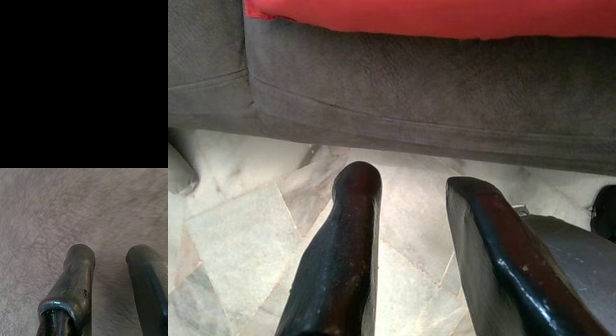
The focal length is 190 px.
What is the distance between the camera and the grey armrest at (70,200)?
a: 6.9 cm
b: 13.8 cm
b

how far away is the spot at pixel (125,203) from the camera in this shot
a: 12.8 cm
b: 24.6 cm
a

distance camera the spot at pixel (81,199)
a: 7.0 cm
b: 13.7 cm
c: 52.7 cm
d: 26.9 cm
b

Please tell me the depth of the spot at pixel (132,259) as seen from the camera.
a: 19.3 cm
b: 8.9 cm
b

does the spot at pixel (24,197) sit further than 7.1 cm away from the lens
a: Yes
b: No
a

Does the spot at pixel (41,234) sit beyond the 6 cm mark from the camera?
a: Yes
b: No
a

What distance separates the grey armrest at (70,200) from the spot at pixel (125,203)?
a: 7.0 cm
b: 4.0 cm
b

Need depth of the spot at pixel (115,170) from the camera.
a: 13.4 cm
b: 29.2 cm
a

